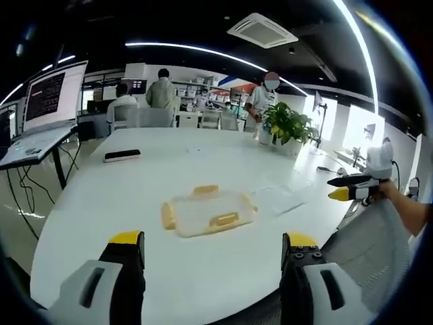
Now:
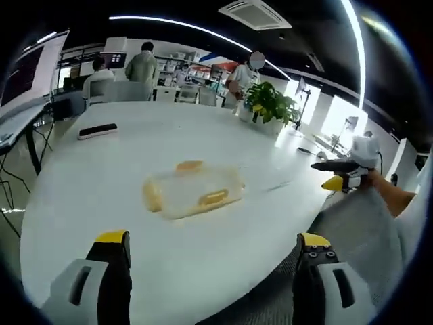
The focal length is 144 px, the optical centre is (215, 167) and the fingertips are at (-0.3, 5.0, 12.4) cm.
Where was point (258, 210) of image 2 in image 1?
[269, 232]
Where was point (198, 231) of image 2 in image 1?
[208, 249]
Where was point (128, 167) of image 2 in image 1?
[148, 190]
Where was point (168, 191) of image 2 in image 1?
[182, 212]
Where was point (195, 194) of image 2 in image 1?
[207, 216]
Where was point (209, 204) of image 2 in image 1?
[220, 225]
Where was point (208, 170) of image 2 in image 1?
[222, 194]
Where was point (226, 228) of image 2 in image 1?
[235, 248]
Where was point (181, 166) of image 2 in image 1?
[197, 189]
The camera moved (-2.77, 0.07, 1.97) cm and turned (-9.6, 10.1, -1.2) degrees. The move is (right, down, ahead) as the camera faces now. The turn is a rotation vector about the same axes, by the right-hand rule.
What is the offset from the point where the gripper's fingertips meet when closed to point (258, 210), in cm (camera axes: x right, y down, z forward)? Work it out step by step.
Same point in image 1: (269, 232)
Lens distortion: too large to triangulate
Depth by eye ≈ 27.0 cm
Right of the camera ≈ 8.8 cm
Down from the camera ≈ 8.5 cm
Offset = (right, down, depth) - fingertips = (8.8, 8.5, 27.0) - (-0.3, 5.0, 12.4) = (9.1, 3.5, 14.6) cm
Between the fingers? no
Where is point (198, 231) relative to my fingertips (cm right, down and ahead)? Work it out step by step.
Same point in image 1: (208, 249)
Lens distortion: significant, but it mostly cancels in the depth
Corrected for the turn = (208, 249) rotated by (9.6, -10.1, 1.2) degrees = (182, 221)
Parallax in x = 182 - 198 = -16 px
Pixels from centre = 182 - 215 = -33 px
Depth = (focal length × move right - pixels from centre × move ahead) / parallax = (144 × (-2.77) - (-33) × 1.97) / (-16) = (-398.88 - (-65.01)) / (-16) = -333.87 / (-16) = 20.9 cm
Right of the camera ≈ -2.6 cm
Down from the camera ≈ 9.9 cm
Offset = (right, down, depth) - fingertips = (-2.6, 9.9, 20.9) - (-0.3, 5.0, 12.4) = (-2.3, 4.9, 8.5) cm
Between the fingers? no
